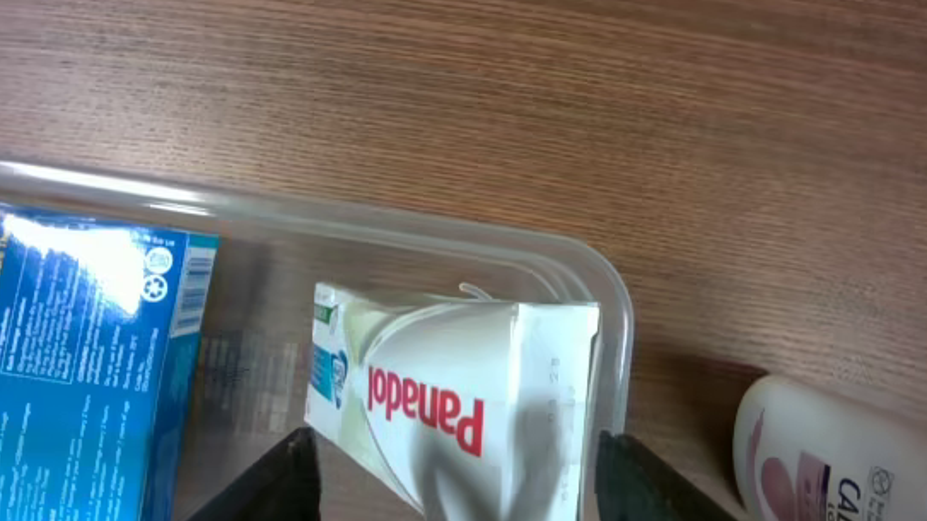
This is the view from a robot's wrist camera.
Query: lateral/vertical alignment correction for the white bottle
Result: Slide 9.8 centimetres right and 4.0 centimetres down.
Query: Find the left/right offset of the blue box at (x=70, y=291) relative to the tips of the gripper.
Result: From here, 13.4 centimetres left.
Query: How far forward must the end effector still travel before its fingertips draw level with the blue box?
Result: Around 8.8 centimetres forward.
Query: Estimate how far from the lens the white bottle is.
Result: It's about 13.7 centimetres away.
